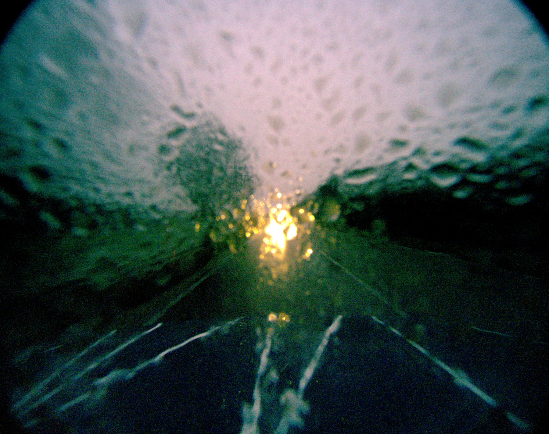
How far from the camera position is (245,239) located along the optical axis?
15.7m

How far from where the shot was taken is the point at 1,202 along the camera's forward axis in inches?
156

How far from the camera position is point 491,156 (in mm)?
13070

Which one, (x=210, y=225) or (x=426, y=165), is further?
(x=426, y=165)

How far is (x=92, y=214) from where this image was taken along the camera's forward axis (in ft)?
19.1

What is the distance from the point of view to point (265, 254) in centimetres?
864

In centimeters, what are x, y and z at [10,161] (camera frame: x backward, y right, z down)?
(-386, -531, -115)

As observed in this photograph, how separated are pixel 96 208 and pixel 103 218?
35.0 inches

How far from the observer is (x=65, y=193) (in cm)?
507

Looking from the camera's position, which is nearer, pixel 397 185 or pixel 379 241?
pixel 379 241

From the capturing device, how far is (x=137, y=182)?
793 cm

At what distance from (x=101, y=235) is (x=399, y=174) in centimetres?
6599

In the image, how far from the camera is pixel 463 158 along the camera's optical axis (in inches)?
646

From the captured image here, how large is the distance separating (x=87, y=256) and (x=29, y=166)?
68.0ft

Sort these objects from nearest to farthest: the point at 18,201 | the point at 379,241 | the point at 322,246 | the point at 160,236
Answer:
the point at 18,201 < the point at 322,246 < the point at 379,241 < the point at 160,236

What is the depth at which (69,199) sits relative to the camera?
16.4 feet

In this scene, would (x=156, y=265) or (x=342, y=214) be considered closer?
(x=156, y=265)

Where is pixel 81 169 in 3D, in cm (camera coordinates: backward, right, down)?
(-562, -566, -146)

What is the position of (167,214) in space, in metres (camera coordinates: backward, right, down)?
(-5.45, -3.07, -0.13)

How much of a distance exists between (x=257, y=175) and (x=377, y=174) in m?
21.4

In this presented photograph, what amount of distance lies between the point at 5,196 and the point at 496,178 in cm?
2027

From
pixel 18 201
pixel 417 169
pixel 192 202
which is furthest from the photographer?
pixel 417 169

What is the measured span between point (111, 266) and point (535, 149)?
28349mm
